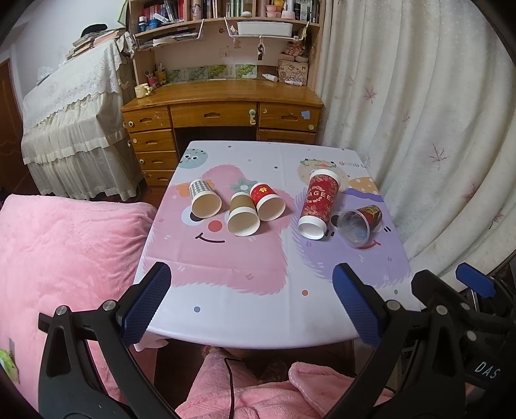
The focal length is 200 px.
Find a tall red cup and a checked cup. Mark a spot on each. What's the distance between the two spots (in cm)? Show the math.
Tall red cup: at (317, 204), depth ≈ 44.6 cm
Checked cup: at (203, 199), depth ≈ 46.8 cm
Difference across the image ≈ 26.9 cm
Depth difference = 46.8 - 44.6 = 2.2 cm
Total distance = √(difference across the image² + depth difference²) = √(26.9² + 2.2²) = 27.0 cm
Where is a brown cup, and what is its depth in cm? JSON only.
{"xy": [242, 214], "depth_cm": 43.3}
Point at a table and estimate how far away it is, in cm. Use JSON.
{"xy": [232, 309], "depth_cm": 34.9}
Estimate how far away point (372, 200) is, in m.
0.560
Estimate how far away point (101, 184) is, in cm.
126.4
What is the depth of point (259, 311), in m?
0.348
